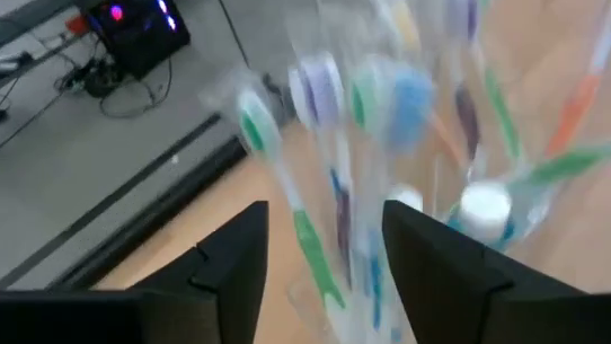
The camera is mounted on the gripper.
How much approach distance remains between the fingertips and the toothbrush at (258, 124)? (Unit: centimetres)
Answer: 5.8 centimetres.
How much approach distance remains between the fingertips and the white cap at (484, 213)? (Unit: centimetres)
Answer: 5.7 centimetres.
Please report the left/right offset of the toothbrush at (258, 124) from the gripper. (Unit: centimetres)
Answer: Left 2.4 centimetres.
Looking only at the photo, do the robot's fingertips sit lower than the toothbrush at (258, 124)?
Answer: Yes.
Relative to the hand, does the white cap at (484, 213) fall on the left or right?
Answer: Right.
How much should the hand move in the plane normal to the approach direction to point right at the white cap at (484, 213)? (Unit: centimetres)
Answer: Right 8.3 centimetres, down 3.3 centimetres.
